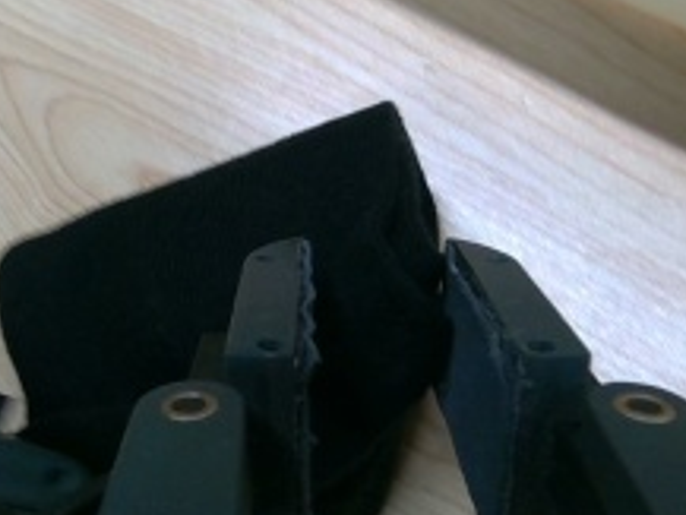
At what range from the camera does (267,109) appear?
6.72 inches

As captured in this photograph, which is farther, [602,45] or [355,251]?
[602,45]

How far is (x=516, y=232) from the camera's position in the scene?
5.64 inches

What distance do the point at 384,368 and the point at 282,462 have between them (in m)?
0.030

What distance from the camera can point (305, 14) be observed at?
17.6 centimetres

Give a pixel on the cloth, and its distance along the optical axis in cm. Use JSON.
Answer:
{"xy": [184, 266], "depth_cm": 10.2}

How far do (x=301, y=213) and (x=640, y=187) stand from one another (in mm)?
77

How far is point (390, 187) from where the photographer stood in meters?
0.096

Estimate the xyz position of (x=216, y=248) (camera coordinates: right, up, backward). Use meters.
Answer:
(-0.019, 0.001, -0.101)

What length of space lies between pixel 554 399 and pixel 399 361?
0.030 m

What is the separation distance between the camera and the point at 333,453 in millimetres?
97

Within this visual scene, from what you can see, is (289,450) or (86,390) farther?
(86,390)

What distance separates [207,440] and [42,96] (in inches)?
6.57

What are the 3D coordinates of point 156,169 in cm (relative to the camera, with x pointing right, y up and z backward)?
(-4.8, 2.3, -17.5)

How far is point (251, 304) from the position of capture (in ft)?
0.252

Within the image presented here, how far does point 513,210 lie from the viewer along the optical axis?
0.145 metres

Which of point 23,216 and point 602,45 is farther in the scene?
point 23,216

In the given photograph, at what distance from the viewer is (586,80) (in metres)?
0.149
